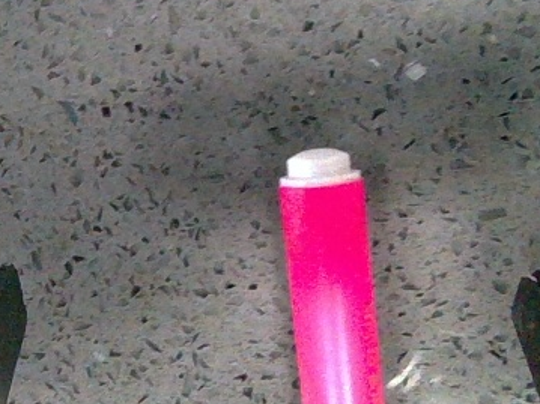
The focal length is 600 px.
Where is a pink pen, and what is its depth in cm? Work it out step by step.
Position in the image: (321, 189)
Edge pixels: (294, 333), (377, 324)
Span in pixels = sqrt((377 - 294)**2 + (333 - 324)**2) = 83 px
Actual span ~ 1.5 cm
Distance from the camera = focal length * actual span / span in pixels = 600 * 1.5 / 83 = 10.8 cm
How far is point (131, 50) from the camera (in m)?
0.125
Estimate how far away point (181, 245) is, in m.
0.124
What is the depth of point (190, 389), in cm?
12.5
